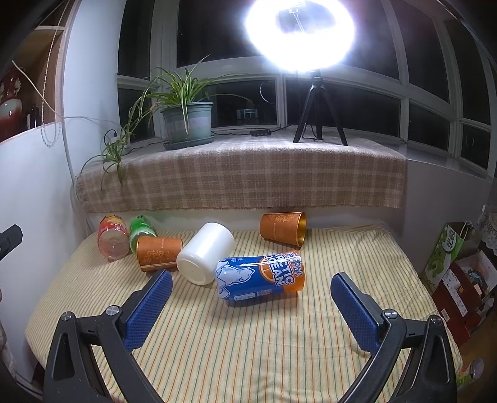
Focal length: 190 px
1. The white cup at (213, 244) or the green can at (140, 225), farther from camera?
green can
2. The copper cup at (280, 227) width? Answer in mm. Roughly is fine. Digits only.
60
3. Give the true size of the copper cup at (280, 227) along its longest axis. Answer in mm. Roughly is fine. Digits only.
99
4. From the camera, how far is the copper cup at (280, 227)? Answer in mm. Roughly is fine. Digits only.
371
